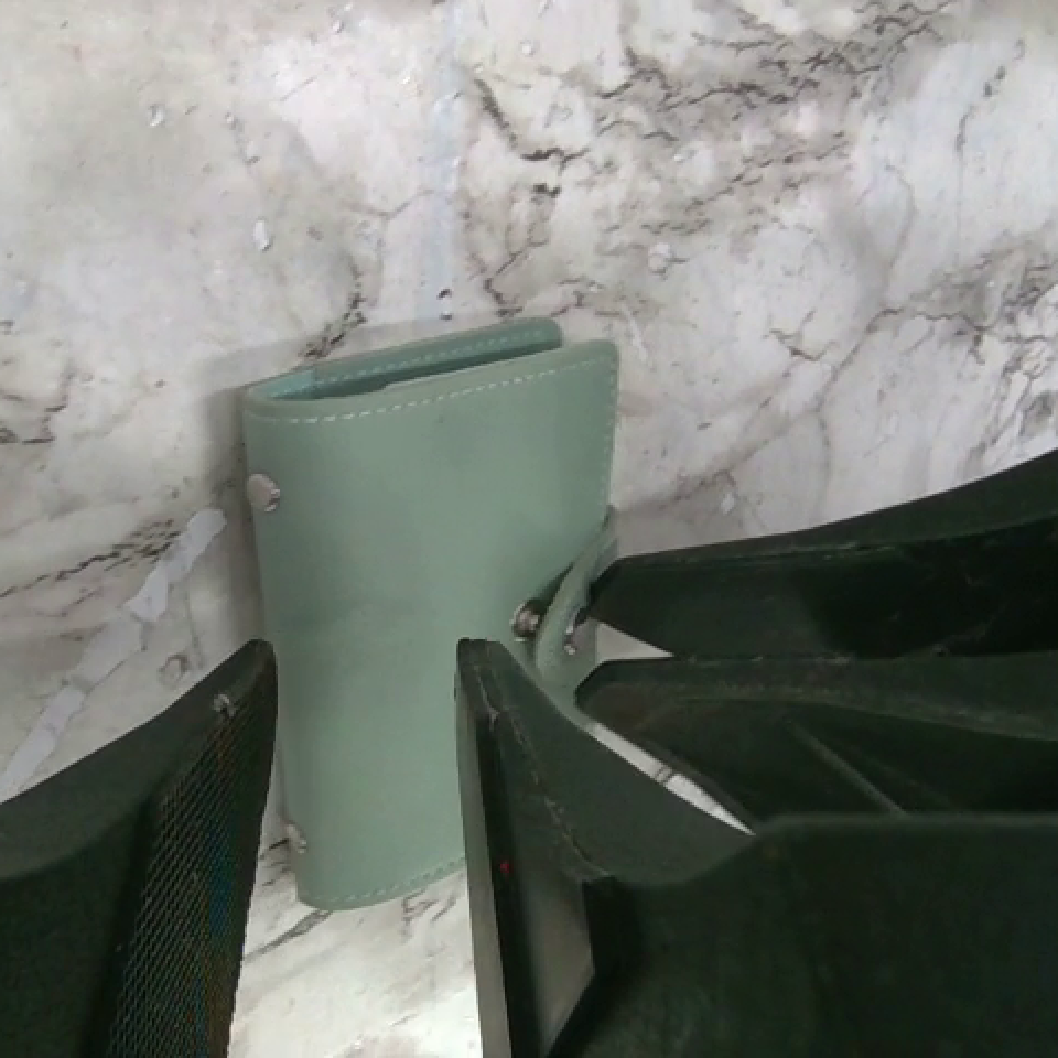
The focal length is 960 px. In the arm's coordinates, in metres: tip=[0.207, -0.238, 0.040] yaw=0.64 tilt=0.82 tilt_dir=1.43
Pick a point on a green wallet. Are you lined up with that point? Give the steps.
Green wallet: at (433, 441)
Where the gripper would land if lowered vertically: (309, 625)
Offset right in the image ≈ 0.022 m
Offset up in the image ≈ 0.030 m
Image right, in the arm's axes = (cos(yaw), sin(yaw)) = (cos(0.64), sin(0.64)) = (0.802, 0.597)
Image up, in the arm's axes = (-sin(yaw), cos(yaw)) = (-0.597, 0.802)
Move = offset right · image right + offset up · image up = 0.022 · (0.802, 0.597) + 0.030 · (-0.597, 0.802) = (0.000, 0.037) m
Goal = tip + move = (0.207, -0.238) + (0.000, 0.037) = (0.207, -0.201) m
Length of the move = √(0.000² + 0.037²) = 0.037 m
Lined up (within 0.02 m)? 0.037 ≥ 0.02, so no
